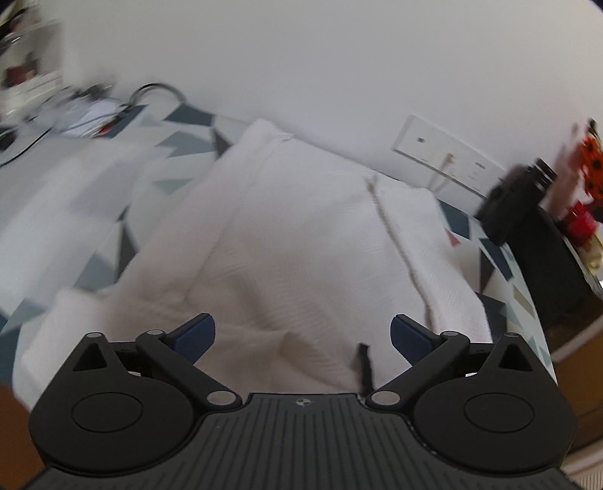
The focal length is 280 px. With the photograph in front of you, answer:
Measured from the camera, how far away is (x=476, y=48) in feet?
1.23

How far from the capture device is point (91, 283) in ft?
0.74

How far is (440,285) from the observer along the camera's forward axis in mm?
373

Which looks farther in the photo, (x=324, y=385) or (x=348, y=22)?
(x=348, y=22)

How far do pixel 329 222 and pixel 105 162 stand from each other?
0.36 meters

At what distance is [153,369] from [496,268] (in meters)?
0.66

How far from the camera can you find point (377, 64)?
447mm

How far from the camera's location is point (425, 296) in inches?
13.88

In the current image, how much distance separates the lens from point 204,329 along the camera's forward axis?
4.79 inches

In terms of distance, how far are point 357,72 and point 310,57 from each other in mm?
95

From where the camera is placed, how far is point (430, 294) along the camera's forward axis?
35.7 centimetres

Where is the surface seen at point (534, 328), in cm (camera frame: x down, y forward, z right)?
(17.1, 42.4, 50.0)

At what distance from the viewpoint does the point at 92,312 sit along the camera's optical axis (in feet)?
0.68

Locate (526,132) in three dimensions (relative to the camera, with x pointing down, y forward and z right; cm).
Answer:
(-27.8, 46.7, 54.5)

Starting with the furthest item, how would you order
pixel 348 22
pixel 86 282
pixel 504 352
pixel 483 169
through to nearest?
pixel 483 169 → pixel 348 22 → pixel 86 282 → pixel 504 352

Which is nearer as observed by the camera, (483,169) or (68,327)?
(68,327)

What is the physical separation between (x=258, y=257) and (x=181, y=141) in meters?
0.29

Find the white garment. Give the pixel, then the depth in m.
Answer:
(302, 241), 0.350 m

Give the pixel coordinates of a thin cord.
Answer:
(391,233)
